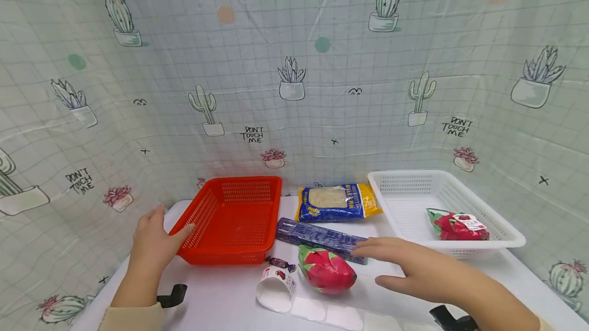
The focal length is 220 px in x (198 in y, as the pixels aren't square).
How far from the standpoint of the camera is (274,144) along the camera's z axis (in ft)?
2.365

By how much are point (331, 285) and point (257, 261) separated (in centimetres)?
19.4

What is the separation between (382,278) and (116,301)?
0.441m

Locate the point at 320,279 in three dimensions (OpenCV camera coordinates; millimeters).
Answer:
(59, 261, 464)

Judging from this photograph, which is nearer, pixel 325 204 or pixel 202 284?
pixel 202 284

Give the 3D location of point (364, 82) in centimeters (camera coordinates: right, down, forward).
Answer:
(19.6, -25.0, 60.2)

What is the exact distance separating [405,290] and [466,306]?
0.232ft

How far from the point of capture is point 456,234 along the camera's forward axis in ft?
1.745

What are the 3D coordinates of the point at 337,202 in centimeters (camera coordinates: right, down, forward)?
(14.6, 12.8, 71.6)

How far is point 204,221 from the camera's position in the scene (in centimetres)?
68.9

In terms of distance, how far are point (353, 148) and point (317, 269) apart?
16.55 inches

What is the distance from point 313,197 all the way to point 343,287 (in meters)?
0.335

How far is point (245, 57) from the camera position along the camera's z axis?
1.865 feet

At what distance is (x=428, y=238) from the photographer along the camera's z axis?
24.13 inches

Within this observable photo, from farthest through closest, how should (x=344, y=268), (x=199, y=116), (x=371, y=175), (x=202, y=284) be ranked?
(x=371, y=175) > (x=199, y=116) > (x=202, y=284) > (x=344, y=268)

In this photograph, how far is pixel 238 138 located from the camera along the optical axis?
694mm

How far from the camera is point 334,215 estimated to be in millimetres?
688

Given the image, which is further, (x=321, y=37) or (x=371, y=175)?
(x=371, y=175)

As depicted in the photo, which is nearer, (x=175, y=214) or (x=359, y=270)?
(x=359, y=270)

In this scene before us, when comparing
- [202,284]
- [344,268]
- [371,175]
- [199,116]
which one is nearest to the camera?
[344,268]

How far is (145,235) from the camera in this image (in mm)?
440

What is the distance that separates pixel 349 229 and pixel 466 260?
27.9 cm

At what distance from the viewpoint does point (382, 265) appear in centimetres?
54.9
